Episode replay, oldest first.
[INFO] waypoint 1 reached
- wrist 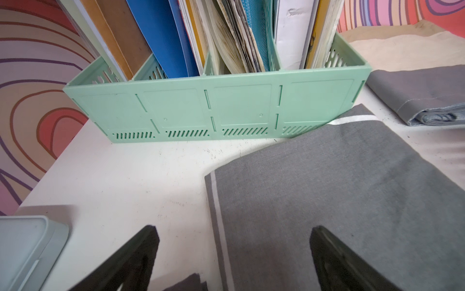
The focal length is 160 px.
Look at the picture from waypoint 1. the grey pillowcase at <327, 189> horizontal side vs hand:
right
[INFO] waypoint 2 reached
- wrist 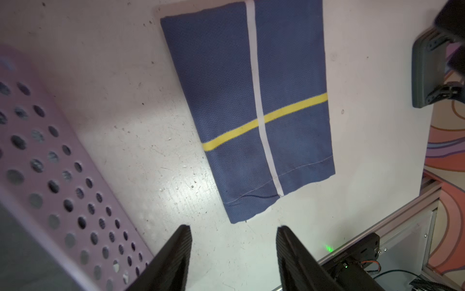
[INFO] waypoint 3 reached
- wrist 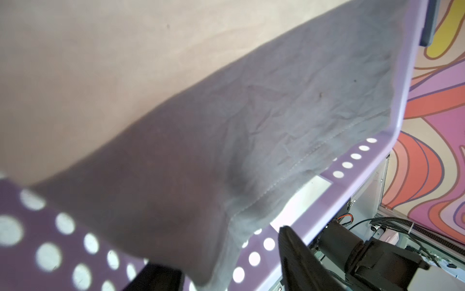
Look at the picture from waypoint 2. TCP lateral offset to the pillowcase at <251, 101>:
21mm to the right
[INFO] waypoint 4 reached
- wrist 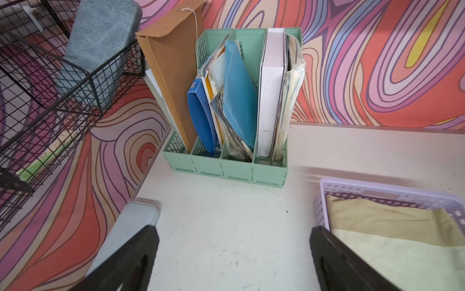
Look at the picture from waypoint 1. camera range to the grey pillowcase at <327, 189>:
155mm
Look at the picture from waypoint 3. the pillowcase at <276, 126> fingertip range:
64mm
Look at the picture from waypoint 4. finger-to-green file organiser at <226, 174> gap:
346mm
